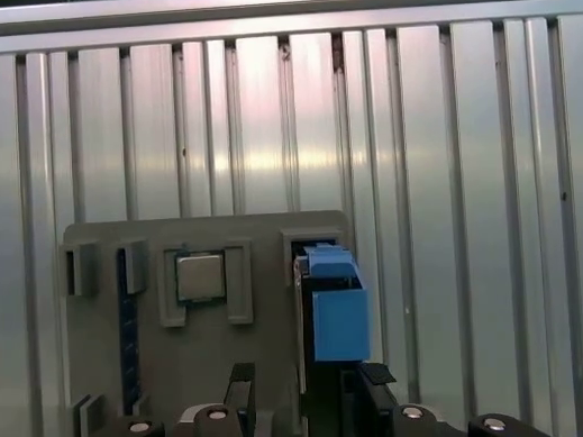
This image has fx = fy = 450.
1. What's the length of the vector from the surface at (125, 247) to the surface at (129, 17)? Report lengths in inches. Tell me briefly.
6.9 in
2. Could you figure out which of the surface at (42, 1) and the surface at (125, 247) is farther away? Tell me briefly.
the surface at (42, 1)
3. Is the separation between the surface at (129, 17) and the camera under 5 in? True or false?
False
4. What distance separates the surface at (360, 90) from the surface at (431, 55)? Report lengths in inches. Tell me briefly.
That's roughly 2.3 in.
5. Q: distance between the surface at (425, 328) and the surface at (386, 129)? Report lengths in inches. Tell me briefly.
~5.8 in
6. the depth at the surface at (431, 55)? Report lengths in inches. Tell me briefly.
About 13.0 in from the camera.
